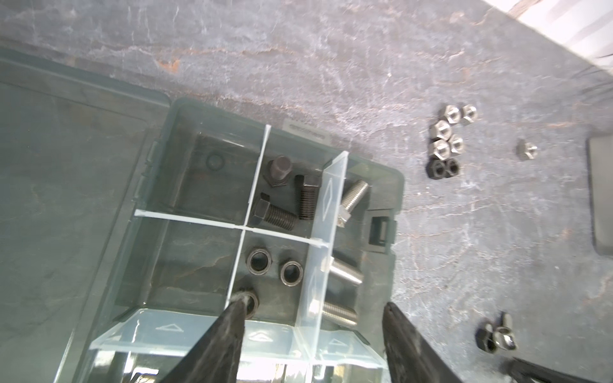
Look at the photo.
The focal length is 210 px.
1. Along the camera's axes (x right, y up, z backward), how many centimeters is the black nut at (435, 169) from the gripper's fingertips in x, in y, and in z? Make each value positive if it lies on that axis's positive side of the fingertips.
(15.2, 7.3, -17.4)
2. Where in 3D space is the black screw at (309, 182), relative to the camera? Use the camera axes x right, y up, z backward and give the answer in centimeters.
(-0.3, 0.5, -19.5)
